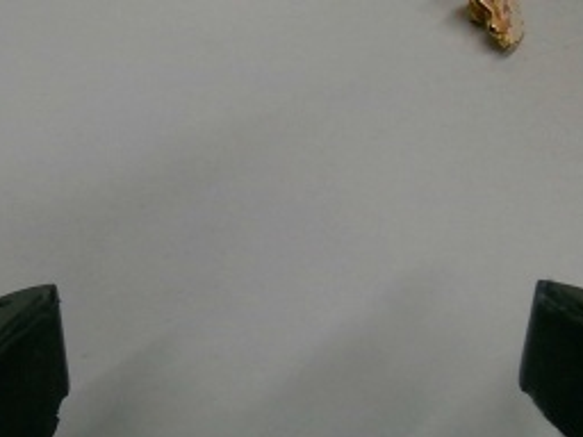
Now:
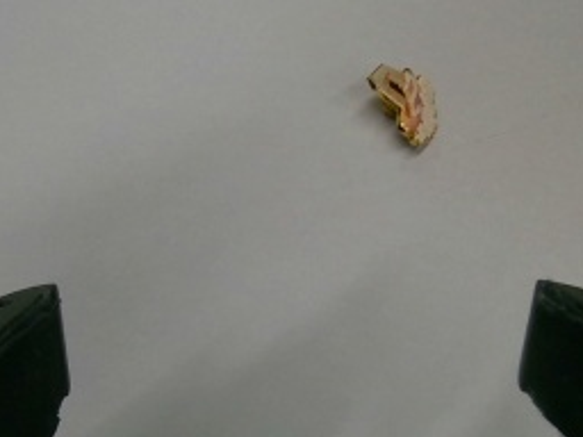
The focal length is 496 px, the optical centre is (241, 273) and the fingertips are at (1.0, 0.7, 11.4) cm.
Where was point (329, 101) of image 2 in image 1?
[415, 8]
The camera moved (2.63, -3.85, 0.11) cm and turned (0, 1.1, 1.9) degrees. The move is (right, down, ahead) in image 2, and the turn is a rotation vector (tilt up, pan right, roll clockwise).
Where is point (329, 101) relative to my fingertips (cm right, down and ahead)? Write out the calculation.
In image 1: (415, 8)
Lens distortion: small
With the camera's turn undone = (415, 8) rotated by (0, -1.1, -1.9) degrees = (396, 4)
Disparity in y = 4 - 101 = -97 px
Pixels from centre = 4 - 273 = -269 px
Depth = (focal length * move down - pixels from centre * move ahead) / disparity = (496 * (-3.85) - (-269) * 0.11) / (-97) = (-1909.6 - (-29.59)) / (-97) = -1880.01 / (-97) = 19.4 cm
Right of the camera = (x - centre x) * depth / focal length = (329 - 241) * 19.4 / 496 = 3.4 cm
Down from the camera = (y - centre y) * depth / focal length = (101 - 273) * 19.4 / 496 = -6.7 cm
From the fingertips = (right, down, depth) - fingertips = (3.4, -6.7, 19.4) - (1.0, 0.7, 11.4) = (2.4, -7.4, 8.0) cm
Between the fingers? no
